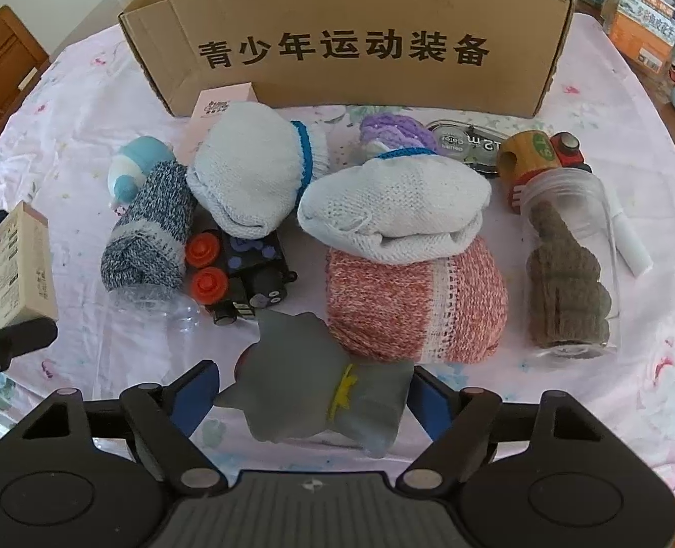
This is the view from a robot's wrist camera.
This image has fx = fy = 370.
closer one (pixel x=67, y=291, pixel x=451, y=237) = pixel x=451, y=237
Distance (pixel x=67, y=291, pixel x=436, y=61) (centimetres) = 29
pixel x=157, y=225 camera range (centimetres) = 17
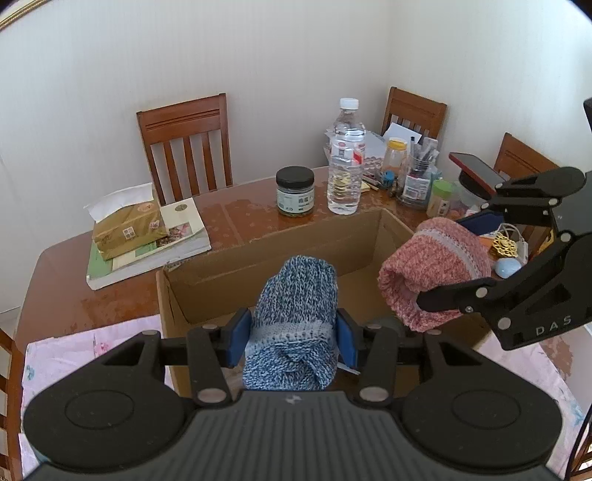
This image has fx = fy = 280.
closer one (pixel x=327, y=24, pixel x=168, y=355) = pixel x=168, y=355
Distance (pixel x=360, y=28, pixel x=327, y=24) (centimetres) = 20
pixel x=115, y=168 camera range (centimetres) = 100
